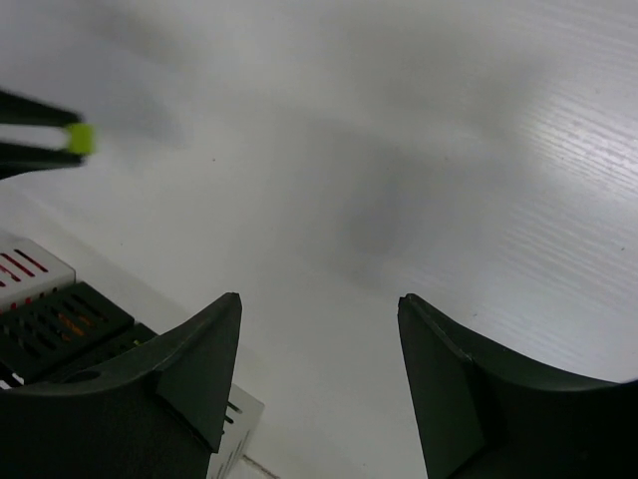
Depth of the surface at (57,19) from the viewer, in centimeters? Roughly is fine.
32 cm
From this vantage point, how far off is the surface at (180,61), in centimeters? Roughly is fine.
29 cm
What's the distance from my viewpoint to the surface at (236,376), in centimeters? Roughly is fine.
36 cm
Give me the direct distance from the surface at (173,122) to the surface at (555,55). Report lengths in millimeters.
259 mm
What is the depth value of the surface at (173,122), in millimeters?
305 mm
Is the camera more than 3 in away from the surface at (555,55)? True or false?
true
